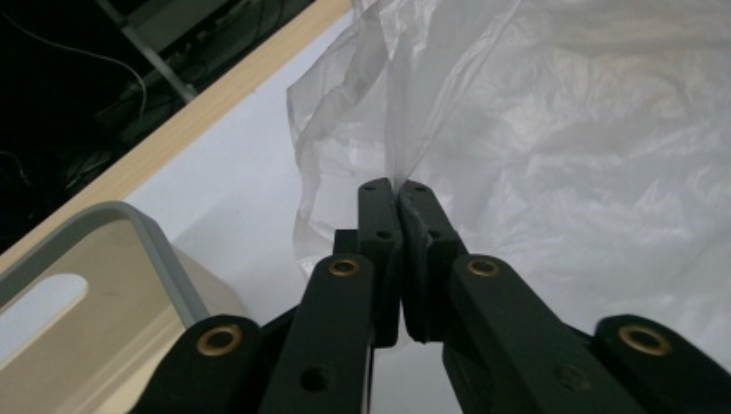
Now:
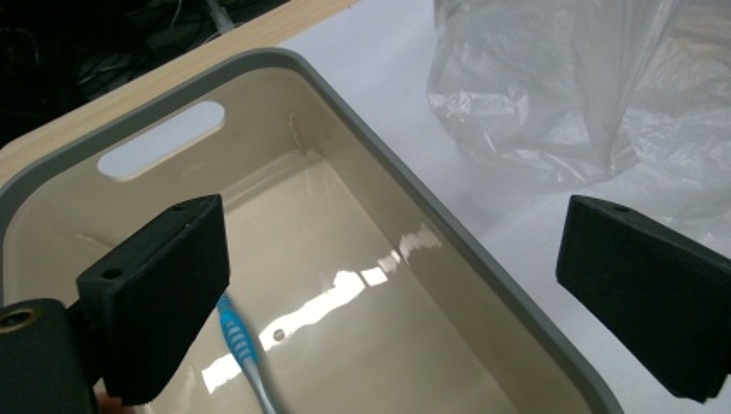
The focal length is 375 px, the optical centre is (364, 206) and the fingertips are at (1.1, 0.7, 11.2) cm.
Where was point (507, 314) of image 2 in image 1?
out of view
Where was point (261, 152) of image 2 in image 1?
[148, 304]
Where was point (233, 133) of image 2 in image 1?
[107, 293]
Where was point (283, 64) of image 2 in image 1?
[126, 217]
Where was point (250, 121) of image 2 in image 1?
[122, 276]
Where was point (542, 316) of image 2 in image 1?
out of view
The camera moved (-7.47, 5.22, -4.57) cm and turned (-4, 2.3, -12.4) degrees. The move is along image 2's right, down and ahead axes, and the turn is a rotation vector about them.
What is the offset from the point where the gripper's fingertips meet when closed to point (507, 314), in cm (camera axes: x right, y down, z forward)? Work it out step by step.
In image 1: out of view, so can't triangulate
Depth by eye ~ 13.9 cm
Right of the camera = (x - centre x) * depth / focal length = (507 - 364) * 13.9 / 375 = 5.3 cm
Down from the camera = (y - centre y) * depth / focal length = (314 - 206) * 13.9 / 375 = 4.0 cm
Offset = (right, down, depth) - fingertips = (5.3, 4.0, 13.9) - (1.1, 0.7, 11.2) = (4.2, 3.3, 2.7) cm
Would closing now pinch that exact spot? no
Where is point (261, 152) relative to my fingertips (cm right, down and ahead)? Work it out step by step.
In image 1: (148, 304)
Lens distortion: small
Without the rotation = (148, 304) rotated by (4, -2.3, 12.4) degrees = (117, 228)
Shift in x = 117 - 261 = -144 px
Pixels from centre = 117 - 364 = -247 px
Depth = (focal length * move right - pixels from centre * move ahead) / shift = (375 * (-7.47) - (-247) * (-4.57)) / (-144) = (-2801.25 - 1128.79) / (-144) = -3930.04 / (-144) = 27.3 cm
Right of the camera = (x - centre x) * depth / focal length = (261 - 364) * 27.3 / 375 = -7.5 cm
Down from the camera = (y - centre y) * depth / focal length = (152 - 206) * 27.3 / 375 = -3.9 cm
Offset = (right, down, depth) - fingertips = (-7.5, -3.9, 27.3) - (1.1, 0.7, 11.2) = (-8.6, -4.6, 16.1) cm
Would closing now pinch that exact spot? no
